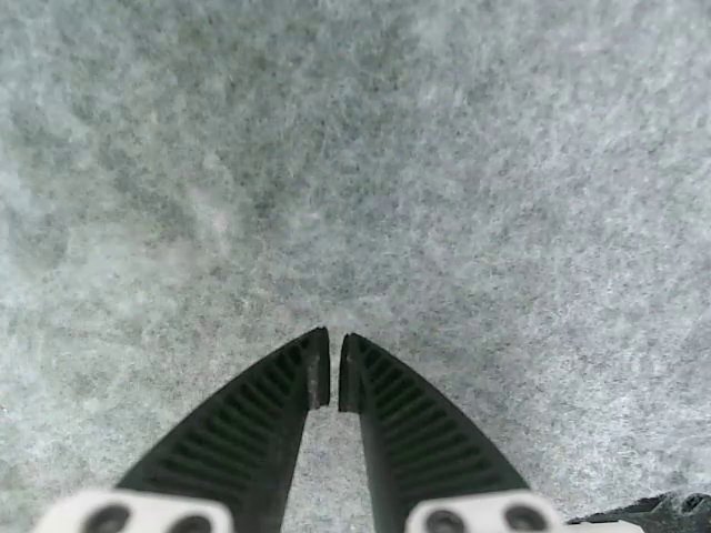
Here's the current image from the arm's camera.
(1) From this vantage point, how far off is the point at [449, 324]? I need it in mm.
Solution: 160
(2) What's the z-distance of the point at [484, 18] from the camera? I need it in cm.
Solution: 12.2
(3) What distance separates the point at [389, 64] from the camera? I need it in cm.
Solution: 12.8
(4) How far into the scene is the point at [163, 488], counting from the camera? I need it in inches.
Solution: 3.1
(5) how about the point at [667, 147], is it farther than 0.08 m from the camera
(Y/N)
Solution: Y
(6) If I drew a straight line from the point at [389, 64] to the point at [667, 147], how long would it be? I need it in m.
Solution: 0.076
